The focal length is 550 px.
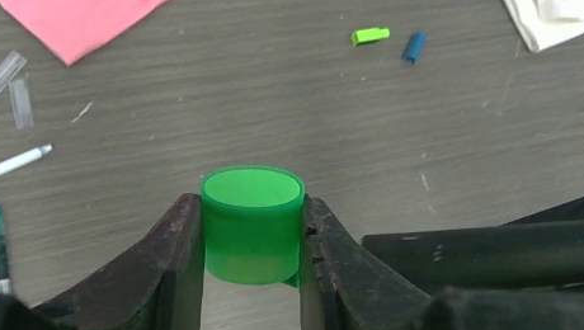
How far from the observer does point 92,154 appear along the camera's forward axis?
44.7 cm

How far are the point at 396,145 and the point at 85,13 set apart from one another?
30.3 centimetres

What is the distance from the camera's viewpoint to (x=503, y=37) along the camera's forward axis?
57.3 centimetres

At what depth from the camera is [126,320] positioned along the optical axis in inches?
2.61

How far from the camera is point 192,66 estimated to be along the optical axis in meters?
0.482

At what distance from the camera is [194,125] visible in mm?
473

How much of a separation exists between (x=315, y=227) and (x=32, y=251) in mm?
374

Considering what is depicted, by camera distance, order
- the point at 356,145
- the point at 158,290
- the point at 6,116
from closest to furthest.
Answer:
the point at 158,290
the point at 6,116
the point at 356,145

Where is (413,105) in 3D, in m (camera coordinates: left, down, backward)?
(-0.115, -0.057, -0.531)

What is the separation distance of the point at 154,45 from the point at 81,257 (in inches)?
7.54

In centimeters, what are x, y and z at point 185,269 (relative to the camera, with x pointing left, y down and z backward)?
(2.0, 1.9, -10.1)

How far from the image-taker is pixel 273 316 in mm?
462

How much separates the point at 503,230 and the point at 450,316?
0.109m

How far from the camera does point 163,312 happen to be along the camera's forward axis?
8.0cm

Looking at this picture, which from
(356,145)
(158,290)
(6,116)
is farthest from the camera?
(356,145)

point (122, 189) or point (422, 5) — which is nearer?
point (122, 189)

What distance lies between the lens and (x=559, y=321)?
0.114 feet

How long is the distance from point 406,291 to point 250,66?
42.9 centimetres

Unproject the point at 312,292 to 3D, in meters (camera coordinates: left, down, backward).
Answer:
(-0.003, 0.021, -0.094)

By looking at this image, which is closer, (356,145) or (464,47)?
(356,145)

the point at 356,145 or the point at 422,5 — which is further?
the point at 422,5

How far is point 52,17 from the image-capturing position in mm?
448

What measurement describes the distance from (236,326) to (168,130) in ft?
0.572
